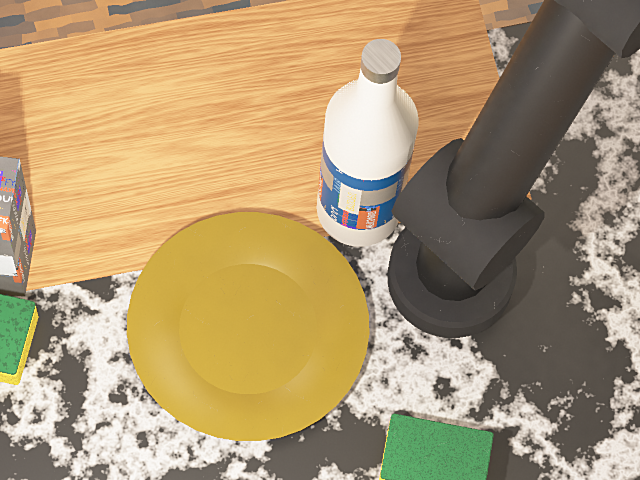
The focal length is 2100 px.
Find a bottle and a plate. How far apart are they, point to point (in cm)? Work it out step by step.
Bottle: pixel (366, 150), depth ≈ 168.1 cm
Plate: pixel (248, 326), depth ≈ 182.7 cm
Difference in the image plane ≈ 17.8 cm
Depth difference = 182.7 - 168.1 = 14.6 cm
Distance = sqrt(difference in the image plane^2 + depth difference^2) = sqrt(17.8^2 + 14.6^2) = 23.0 cm
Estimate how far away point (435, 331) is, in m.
1.820
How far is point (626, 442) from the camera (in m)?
1.806
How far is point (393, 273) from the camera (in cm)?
181.9
